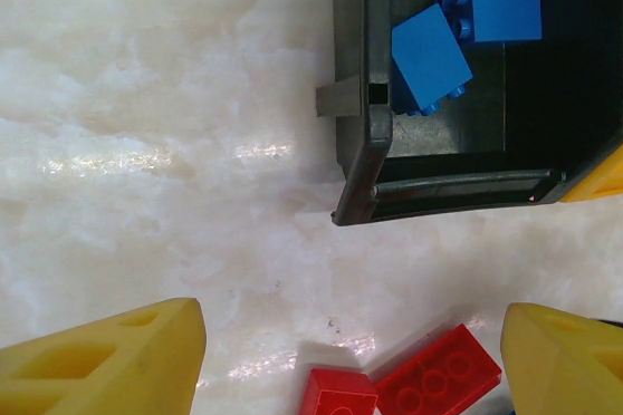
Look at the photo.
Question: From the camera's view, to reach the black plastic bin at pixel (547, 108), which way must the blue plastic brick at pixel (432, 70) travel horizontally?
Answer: Right.

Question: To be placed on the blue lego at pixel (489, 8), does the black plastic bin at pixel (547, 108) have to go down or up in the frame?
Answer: Up.

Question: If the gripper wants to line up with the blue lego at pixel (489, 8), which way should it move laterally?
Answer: Right.

